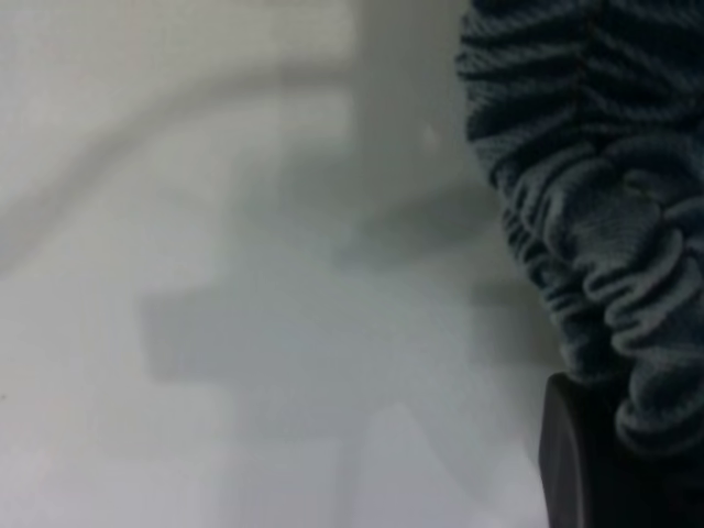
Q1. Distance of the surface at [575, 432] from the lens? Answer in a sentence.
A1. Its depth is about 10.6cm.

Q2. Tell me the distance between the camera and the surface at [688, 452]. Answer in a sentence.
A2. It's roughly 10.0cm from the lens.

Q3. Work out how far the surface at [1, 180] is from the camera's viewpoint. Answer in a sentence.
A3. Its depth is about 12.6cm.

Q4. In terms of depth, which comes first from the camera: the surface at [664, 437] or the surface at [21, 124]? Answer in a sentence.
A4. The surface at [664, 437] sits closer.

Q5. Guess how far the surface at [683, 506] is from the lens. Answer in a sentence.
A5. It's about 9.0cm away.

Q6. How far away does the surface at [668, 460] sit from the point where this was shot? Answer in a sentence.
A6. The camera is 10.0cm from the surface at [668, 460].

